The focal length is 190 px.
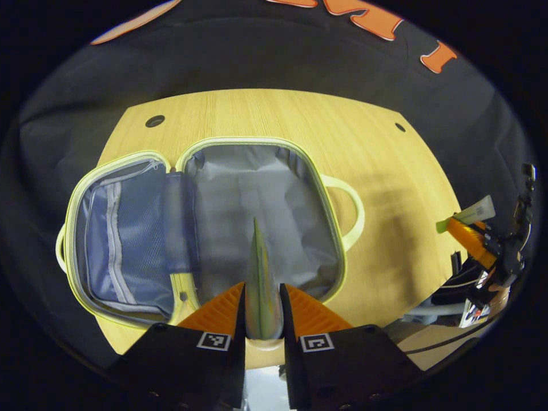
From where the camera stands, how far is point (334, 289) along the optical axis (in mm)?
223

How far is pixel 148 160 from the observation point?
268mm

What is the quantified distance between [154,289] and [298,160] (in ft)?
1.143

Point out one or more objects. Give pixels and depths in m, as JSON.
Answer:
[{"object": "green tube", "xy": [261, 274], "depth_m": 0.117}, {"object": "suitcase", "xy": [209, 222], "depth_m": 0.292}]

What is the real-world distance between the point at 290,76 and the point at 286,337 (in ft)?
2.195

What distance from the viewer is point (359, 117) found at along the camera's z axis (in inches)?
21.12

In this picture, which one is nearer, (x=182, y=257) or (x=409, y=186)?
(x=182, y=257)

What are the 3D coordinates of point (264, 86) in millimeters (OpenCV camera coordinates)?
(-27, -455, 492)

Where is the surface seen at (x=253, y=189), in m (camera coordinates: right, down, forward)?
(-0.039, -0.035, 0.338)

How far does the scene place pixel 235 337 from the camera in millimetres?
66

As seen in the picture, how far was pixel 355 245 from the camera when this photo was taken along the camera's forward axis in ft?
1.088

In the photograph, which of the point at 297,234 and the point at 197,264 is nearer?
the point at 197,264

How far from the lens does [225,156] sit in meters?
0.323

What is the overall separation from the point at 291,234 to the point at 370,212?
0.203 meters

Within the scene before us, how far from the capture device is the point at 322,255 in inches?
11.01

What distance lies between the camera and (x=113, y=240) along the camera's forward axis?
218 mm

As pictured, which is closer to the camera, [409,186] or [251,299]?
[251,299]

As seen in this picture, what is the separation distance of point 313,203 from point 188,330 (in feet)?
0.930
